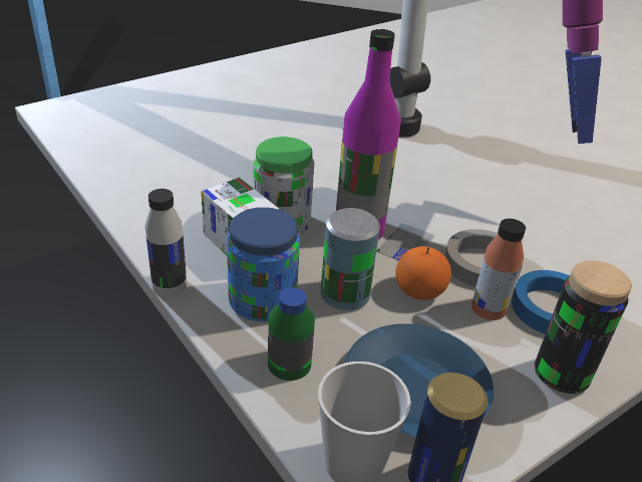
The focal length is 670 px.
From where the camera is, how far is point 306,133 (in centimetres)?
125.0

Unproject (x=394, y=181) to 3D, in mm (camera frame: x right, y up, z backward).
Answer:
(123, 100, -1134)

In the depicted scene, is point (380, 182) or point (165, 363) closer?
point (380, 182)

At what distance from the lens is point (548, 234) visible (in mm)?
1039

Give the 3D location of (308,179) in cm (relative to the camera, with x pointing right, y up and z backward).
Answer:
(-1.8, 8.7, -94.3)

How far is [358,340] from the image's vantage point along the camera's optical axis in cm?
80.7

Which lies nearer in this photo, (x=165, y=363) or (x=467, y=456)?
(x=467, y=456)

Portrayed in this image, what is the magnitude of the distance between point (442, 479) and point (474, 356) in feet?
0.632

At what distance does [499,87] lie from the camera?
1454mm

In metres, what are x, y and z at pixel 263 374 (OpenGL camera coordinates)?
(-0.068, -0.155, -0.782)

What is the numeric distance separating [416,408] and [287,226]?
0.256 m

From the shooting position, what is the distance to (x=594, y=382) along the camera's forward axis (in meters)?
0.808

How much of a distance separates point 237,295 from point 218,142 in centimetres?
45.6

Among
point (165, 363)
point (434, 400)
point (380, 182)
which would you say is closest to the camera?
point (434, 400)

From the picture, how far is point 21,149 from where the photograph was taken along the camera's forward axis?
8.719 feet

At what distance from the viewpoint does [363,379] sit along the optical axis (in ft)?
2.210

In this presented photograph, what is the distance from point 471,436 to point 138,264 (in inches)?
20.41

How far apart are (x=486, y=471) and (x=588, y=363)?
0.554 ft

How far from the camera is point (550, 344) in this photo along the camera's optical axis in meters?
0.769

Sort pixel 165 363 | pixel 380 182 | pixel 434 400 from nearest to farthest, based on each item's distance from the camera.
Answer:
1. pixel 434 400
2. pixel 380 182
3. pixel 165 363

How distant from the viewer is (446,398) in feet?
1.972

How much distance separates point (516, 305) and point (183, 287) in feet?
1.433
